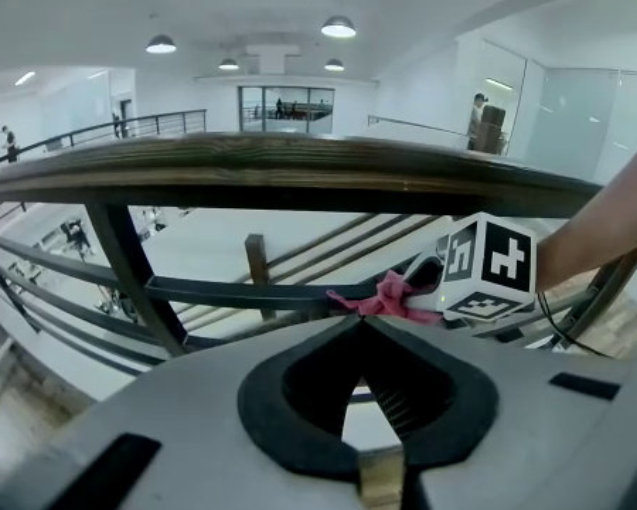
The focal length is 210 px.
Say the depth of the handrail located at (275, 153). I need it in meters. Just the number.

0.20

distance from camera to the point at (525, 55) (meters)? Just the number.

1.34

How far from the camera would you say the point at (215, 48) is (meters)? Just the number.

4.79

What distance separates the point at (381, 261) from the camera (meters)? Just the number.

2.24

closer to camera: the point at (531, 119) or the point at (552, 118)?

point at (552, 118)

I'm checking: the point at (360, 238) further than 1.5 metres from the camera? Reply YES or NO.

YES

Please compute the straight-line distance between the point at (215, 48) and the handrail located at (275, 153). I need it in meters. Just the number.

8.47

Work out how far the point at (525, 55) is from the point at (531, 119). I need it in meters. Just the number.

1.05

